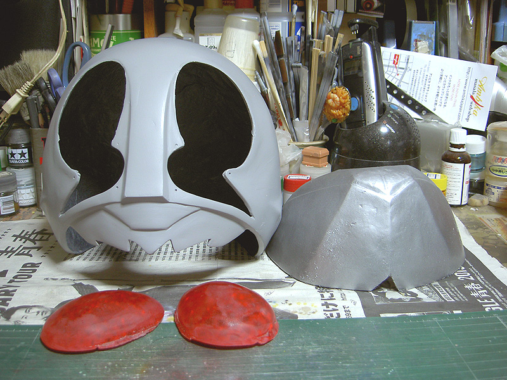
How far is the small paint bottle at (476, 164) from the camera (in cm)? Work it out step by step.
Edge pixels: (476, 134), (474, 193)
True size ~ 7.8 cm
Apparent size = sqrt((476 - 474)**2 + (193 - 134)**2) = 59 px
Focal length ~ 570 px
Distance = focal length * true size / apparent size = 570 * 7.8 / 59 = 75.4 cm
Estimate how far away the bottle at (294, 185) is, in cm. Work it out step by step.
Edge pixels: (282, 201), (310, 176)
True size ~ 4.5 cm
Apparent size = sqrt((310 - 282)**2 + (201 - 176)**2) = 38 px
Distance = focal length * true size / apparent size = 570 * 4.5 / 38 = 67.5 cm
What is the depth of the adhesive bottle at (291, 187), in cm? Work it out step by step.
Edge pixels: (282, 201), (310, 176)
True size ~ 4.5 cm
Apparent size = sqrt((310 - 282)**2 + (201 - 176)**2) = 38 px
Distance = focal length * true size / apparent size = 570 * 4.5 / 38 = 67.5 cm
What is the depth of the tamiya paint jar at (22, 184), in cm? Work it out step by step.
Edge pixels: (20, 167), (24, 207)
True size ~ 5.1 cm
Apparent size = sqrt((24 - 20)**2 + (207 - 167)**2) = 40 px
Distance = focal length * true size / apparent size = 570 * 5.1 / 40 = 72.7 cm
